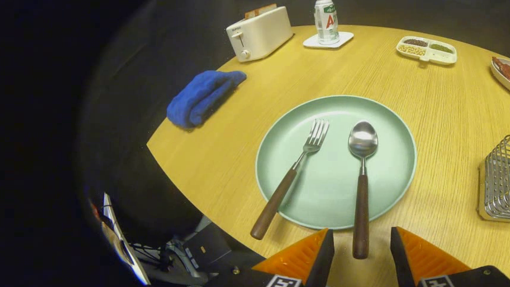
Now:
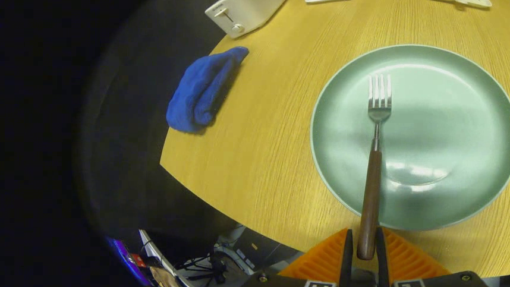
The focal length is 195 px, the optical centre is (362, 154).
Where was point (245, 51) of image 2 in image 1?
[243, 77]
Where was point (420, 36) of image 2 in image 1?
[371, 90]
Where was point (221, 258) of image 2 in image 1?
[170, 254]
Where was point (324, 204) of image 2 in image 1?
[254, 200]
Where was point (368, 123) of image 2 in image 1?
[301, 150]
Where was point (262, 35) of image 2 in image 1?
[261, 67]
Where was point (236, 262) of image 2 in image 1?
[182, 261]
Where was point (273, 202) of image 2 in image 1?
[221, 193]
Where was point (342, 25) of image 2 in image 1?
[319, 73]
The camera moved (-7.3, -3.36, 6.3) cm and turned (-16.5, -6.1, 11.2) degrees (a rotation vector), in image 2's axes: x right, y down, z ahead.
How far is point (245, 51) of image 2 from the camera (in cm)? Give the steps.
Same point in image 1: (243, 77)
Lens distortion: too large to triangulate
Estimated depth ≈ 30.0 cm
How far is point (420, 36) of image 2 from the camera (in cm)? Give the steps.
Same point in image 1: (371, 90)
Lens distortion: too large to triangulate
Estimated depth ≈ 23.6 cm
